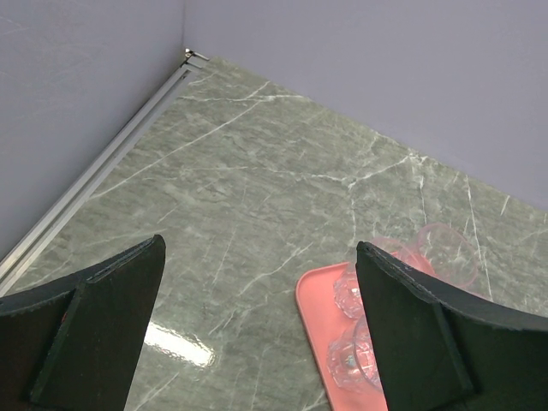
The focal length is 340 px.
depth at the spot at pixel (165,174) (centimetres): 47.2
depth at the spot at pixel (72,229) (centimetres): 40.1
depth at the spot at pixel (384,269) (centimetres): 11.2
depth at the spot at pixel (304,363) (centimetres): 38.9
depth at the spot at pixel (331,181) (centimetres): 54.3
